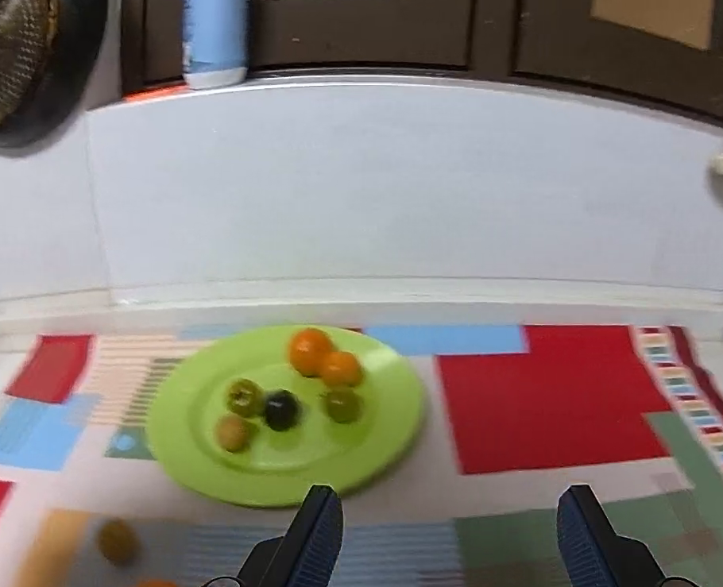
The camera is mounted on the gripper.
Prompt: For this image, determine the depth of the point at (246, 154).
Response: 422 mm

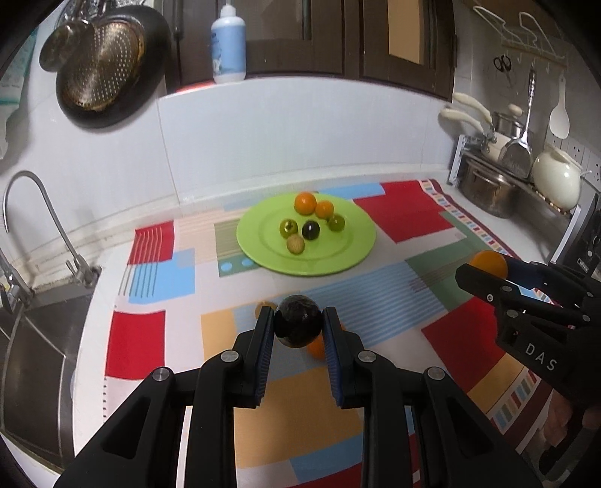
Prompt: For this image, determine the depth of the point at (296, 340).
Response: 108 mm

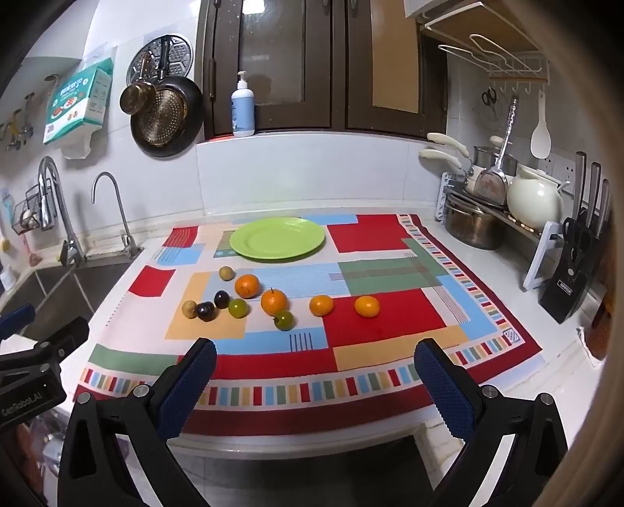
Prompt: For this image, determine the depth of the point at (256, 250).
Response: 509 mm

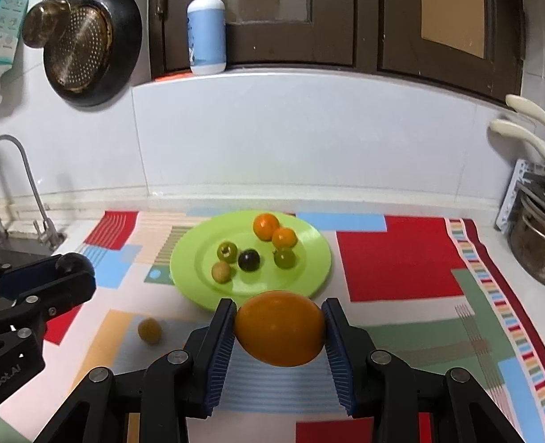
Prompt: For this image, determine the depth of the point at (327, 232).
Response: 436 mm

